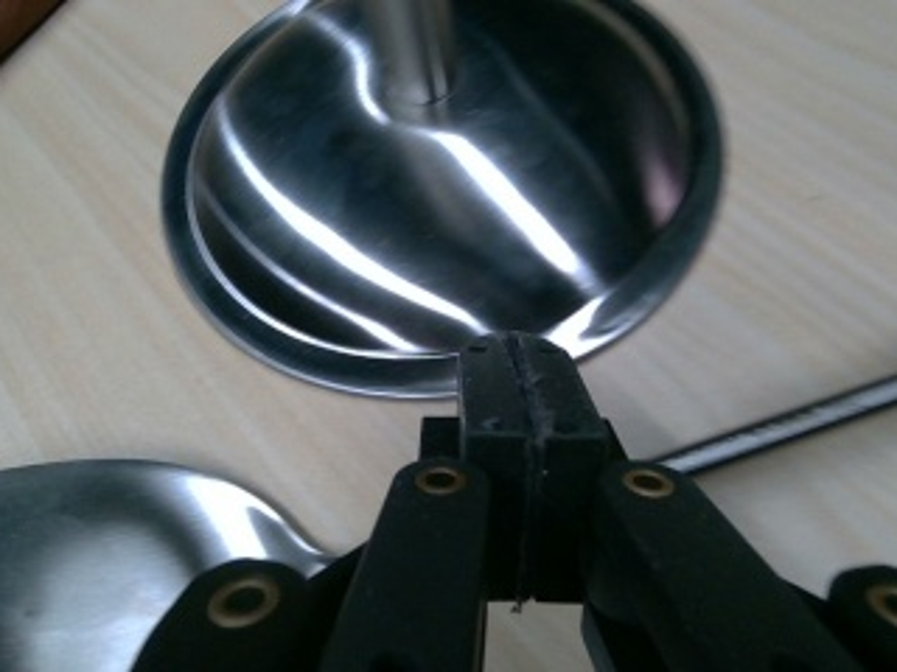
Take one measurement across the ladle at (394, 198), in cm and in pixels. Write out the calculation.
Real span: about 14.1 cm
Endpoints: (163, 198), (713, 198)
Apparent span = 713 - 163 = 550 px
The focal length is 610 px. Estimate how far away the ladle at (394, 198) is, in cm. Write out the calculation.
Distance from the camera = focal length * real span / apparent span = 610 * 14.1 / 550 = 15.6 cm
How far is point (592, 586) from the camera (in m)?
0.07
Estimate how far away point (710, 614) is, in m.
0.05
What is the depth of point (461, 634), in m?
0.05
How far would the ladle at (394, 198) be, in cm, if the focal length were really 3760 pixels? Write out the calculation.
Distance from the camera = focal length * real span / apparent span = 3760 * 14.1 / 550 = 96.4 cm
